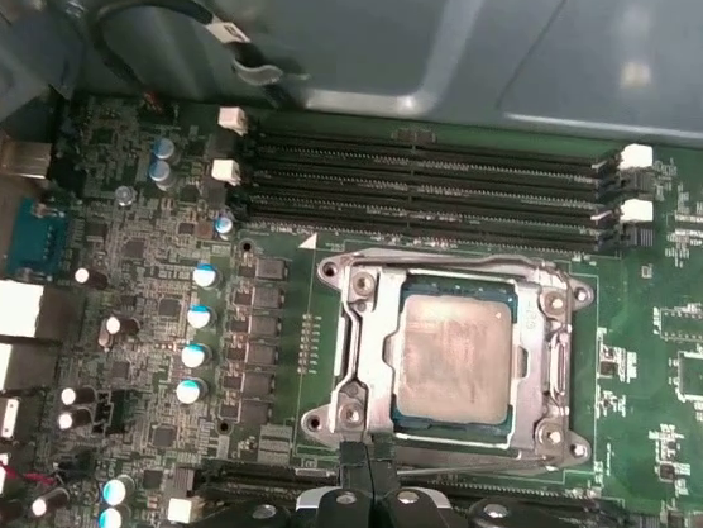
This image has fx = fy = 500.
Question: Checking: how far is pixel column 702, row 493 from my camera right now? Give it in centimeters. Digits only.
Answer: 17.9

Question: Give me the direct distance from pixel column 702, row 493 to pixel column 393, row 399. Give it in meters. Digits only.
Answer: 0.114

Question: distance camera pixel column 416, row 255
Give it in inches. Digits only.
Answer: 7.4

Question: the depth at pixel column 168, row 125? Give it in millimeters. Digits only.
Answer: 197

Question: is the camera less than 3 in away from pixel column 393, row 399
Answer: No

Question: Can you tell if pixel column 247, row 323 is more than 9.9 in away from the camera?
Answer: No

